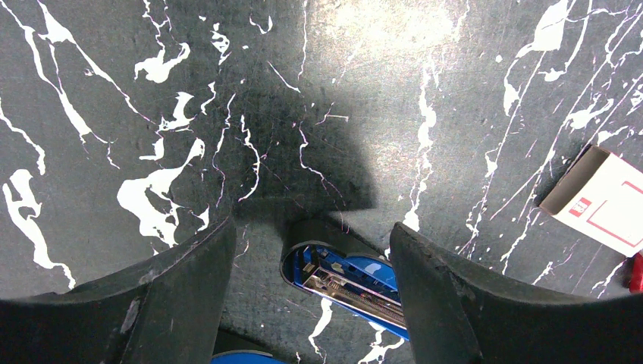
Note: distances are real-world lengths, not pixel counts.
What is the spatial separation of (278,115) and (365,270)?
78 millimetres

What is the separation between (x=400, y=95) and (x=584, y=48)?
0.082 metres

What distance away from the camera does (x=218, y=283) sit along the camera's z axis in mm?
124

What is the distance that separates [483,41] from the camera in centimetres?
13.3

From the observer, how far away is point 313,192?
0.510ft

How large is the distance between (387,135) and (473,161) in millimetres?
47

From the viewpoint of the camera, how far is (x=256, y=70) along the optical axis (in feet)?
0.421

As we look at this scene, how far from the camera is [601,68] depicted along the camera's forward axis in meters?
0.144

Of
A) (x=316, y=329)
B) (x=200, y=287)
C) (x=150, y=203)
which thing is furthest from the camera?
(x=316, y=329)

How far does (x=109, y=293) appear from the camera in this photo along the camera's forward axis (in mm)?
66

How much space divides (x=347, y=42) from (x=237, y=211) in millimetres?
88

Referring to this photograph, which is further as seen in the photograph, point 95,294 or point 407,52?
point 407,52

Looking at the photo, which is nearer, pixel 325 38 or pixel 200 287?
pixel 200 287

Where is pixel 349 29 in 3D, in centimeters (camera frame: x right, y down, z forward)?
(1.3, -6.0, 12.5)

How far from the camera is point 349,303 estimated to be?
0.147m

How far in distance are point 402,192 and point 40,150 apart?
0.520 ft

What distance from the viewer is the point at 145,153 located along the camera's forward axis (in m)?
0.138

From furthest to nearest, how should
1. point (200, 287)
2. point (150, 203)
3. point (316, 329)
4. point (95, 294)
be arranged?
point (316, 329)
point (150, 203)
point (200, 287)
point (95, 294)

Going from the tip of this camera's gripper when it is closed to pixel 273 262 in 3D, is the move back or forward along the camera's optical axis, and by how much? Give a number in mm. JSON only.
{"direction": "forward", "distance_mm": 22}

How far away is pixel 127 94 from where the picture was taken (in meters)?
0.127

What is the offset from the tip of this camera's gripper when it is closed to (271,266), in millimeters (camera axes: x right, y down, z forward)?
(-21, 25, 23)

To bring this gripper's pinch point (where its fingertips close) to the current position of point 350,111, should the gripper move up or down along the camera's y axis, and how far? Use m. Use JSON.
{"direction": "up", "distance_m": 0.049}

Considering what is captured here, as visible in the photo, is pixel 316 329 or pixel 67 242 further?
pixel 316 329

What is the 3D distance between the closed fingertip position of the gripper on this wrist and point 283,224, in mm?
18

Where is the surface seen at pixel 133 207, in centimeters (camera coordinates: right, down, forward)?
(-8.3, 1.0, 14.8)

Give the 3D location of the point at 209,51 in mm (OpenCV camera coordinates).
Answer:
(-40, -51, 123)

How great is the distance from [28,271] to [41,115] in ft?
0.270
